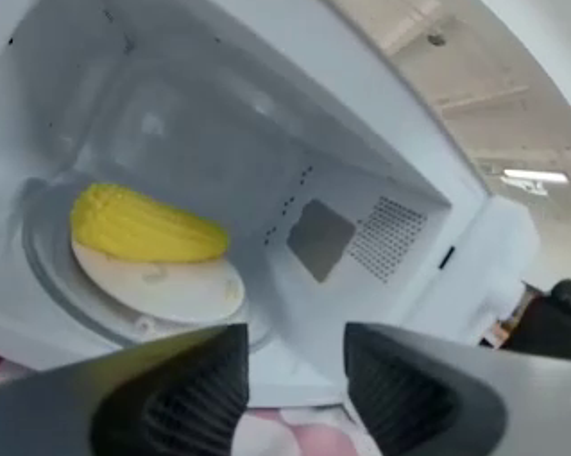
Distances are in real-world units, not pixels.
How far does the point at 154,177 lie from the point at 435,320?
0.35 meters

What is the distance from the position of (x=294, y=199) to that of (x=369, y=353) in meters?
0.29

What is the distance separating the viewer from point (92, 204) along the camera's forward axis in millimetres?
174

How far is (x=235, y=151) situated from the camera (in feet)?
1.15

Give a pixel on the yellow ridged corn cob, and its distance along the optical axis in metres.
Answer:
(153, 224), 0.204 metres

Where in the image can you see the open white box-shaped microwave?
[179,22]

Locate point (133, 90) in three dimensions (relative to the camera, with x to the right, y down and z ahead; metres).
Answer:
(-0.187, -0.163, 0.277)

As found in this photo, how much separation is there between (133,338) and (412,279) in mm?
195

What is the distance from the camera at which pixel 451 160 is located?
0.16m

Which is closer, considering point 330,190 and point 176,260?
point 176,260

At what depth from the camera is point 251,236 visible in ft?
1.33

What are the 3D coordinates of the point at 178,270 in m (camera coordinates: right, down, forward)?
(-0.088, 0.037, 0.216)

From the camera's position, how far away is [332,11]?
0.311 feet

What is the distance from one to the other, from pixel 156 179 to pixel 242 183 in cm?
11.7

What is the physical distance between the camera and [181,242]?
224 mm

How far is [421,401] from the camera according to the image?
0.06 meters

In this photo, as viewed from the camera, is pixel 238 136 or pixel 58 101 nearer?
pixel 58 101

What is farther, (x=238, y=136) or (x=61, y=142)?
(x=238, y=136)

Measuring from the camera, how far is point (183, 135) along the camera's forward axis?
0.32m
